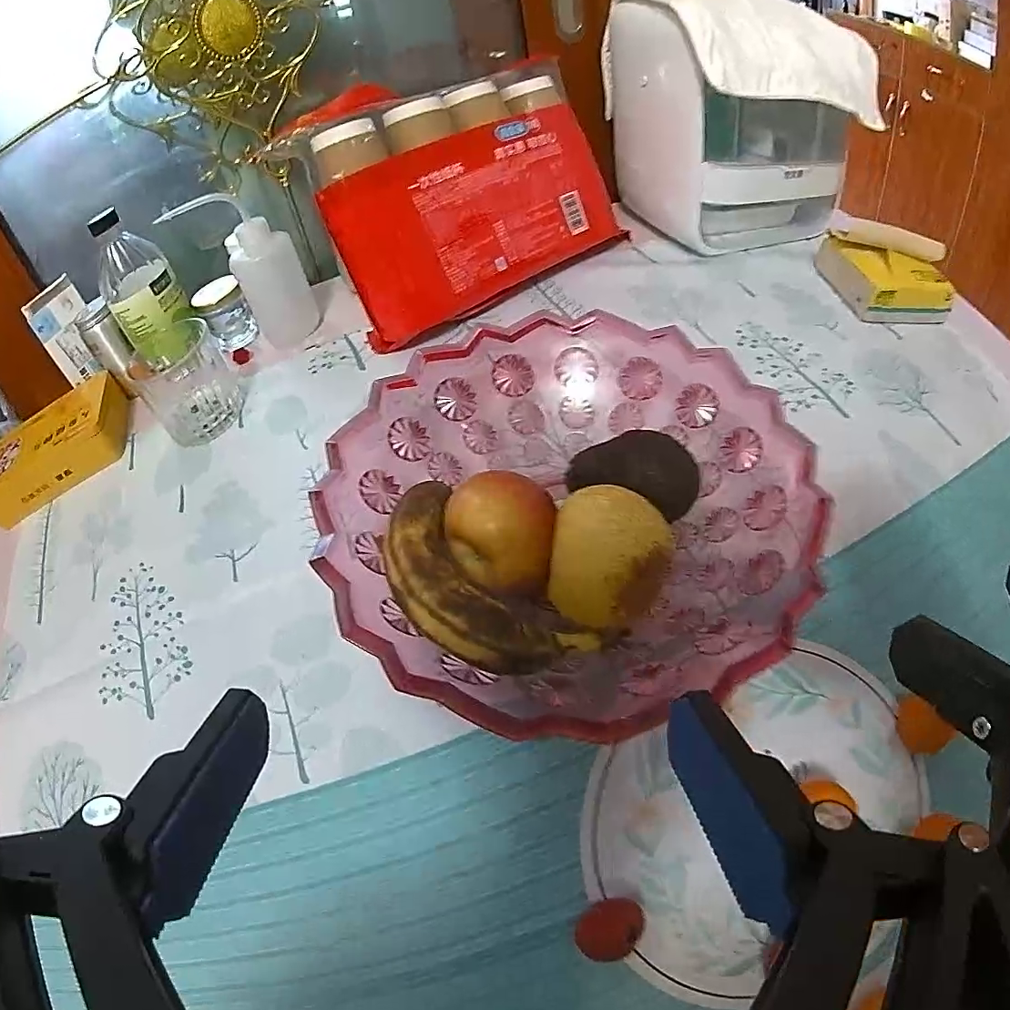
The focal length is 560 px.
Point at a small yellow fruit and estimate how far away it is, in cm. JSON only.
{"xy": [613, 540], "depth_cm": 24.8}
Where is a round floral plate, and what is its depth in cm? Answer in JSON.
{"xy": [537, 392], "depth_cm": 36.5}
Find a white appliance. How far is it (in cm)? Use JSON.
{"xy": [725, 174], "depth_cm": 39.0}
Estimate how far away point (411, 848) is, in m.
0.26
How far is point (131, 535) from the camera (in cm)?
40.5
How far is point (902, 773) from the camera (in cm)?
22.0
